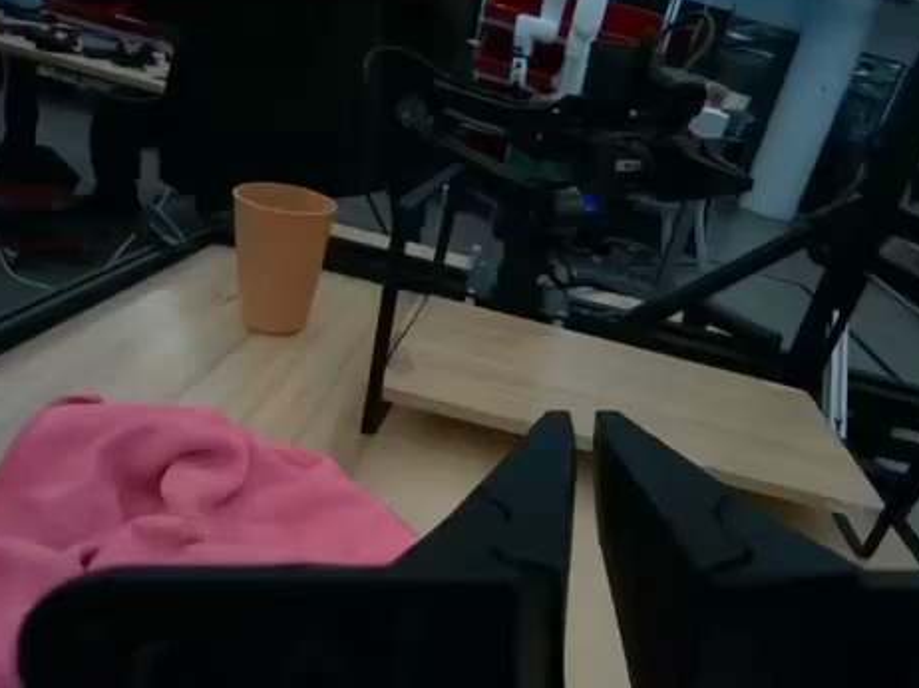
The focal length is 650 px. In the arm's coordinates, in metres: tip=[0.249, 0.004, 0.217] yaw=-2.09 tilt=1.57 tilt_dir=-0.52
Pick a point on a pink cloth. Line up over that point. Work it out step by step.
Pink cloth: at (128, 482)
Going straight down, the gripper lands: below the picture
Gap right in the picture ≈ -0.195 m
Gap up in the picture ≈ 0.210 m
Picture right, in the arm's axes = (cos(yaw), sin(yaw)) = (cos(-2.09), sin(-2.09)) = (-0.496, -0.868)
Picture up, in the arm's axes = (-sin(yaw), cos(yaw)) = (0.868, -0.496)
Move = gap right · picture right + gap up · picture up = -0.195 · (-0.496, -0.868) + 0.210 · (0.868, -0.496) = (0.279, 0.065) m
New position = tip + move = (0.249, 0.004) + (0.279, 0.065) = (0.528, 0.069) m
Length of the move = √(0.279² + 0.065²) = 0.286 m
Lined up before moving (within 0.02 m)? 0.286 ≥ 0.02, so no
